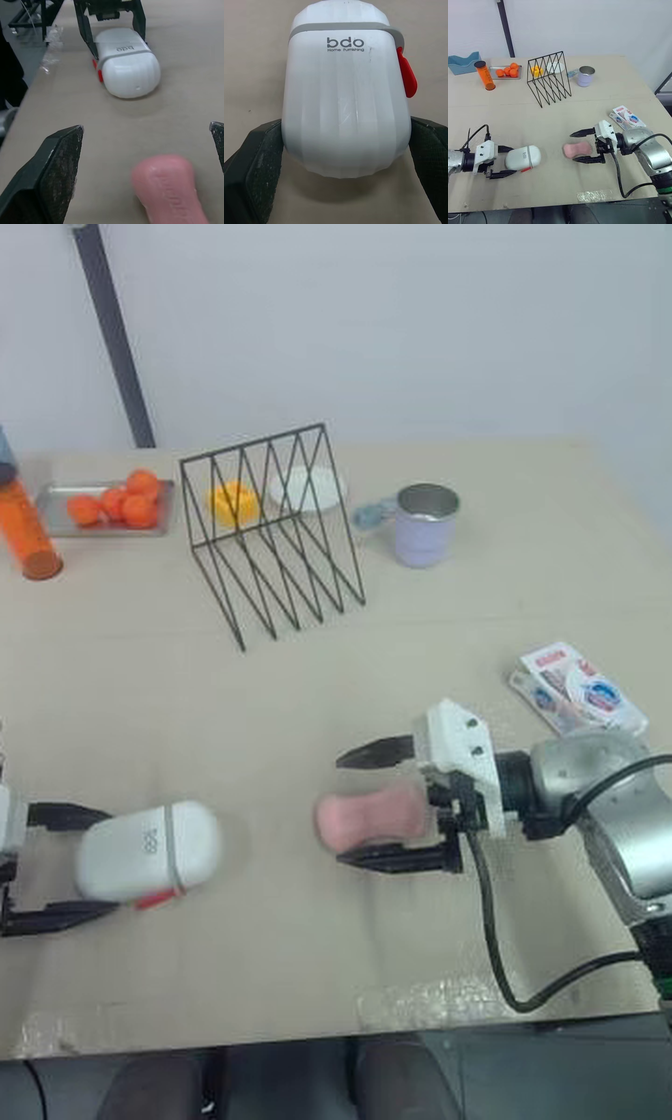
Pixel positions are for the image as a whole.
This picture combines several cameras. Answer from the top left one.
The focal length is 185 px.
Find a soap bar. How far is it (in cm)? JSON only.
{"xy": [170, 191], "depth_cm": 12.9}
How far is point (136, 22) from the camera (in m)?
0.273
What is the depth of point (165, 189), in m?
0.130
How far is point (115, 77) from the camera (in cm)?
20.4
